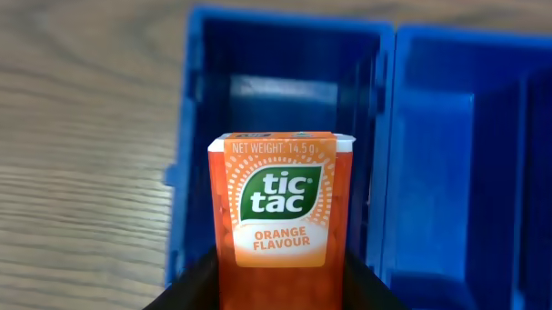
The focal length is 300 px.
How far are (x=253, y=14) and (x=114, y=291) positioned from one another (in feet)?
0.70

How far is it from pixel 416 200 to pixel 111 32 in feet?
0.87

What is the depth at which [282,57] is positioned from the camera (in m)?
0.18

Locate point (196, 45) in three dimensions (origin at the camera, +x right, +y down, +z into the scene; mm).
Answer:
(-37, -52, 138)

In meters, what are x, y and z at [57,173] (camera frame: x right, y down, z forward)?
(-0.164, 0.014, 0.218)

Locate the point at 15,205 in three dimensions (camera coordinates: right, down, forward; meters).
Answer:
(-0.194, 0.038, 0.216)

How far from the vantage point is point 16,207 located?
216 millimetres

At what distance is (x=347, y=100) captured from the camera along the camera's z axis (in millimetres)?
196

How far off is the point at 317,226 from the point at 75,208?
214 mm

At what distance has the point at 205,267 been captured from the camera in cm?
8.0

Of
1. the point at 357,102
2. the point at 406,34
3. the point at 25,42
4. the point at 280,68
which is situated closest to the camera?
the point at 406,34

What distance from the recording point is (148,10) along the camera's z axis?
22.7cm

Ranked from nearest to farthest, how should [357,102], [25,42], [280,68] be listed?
[357,102] → [280,68] → [25,42]

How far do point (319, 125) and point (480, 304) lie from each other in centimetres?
16.5

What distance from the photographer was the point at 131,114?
0.22m

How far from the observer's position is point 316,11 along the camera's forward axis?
230 mm

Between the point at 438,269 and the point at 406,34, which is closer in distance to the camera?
the point at 406,34

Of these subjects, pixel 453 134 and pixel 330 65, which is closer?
pixel 330 65

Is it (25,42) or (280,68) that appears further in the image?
(25,42)

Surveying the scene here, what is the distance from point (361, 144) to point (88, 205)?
0.20 metres

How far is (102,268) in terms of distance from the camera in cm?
21.5

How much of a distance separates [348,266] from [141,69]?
0.698ft

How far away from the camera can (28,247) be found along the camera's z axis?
215mm
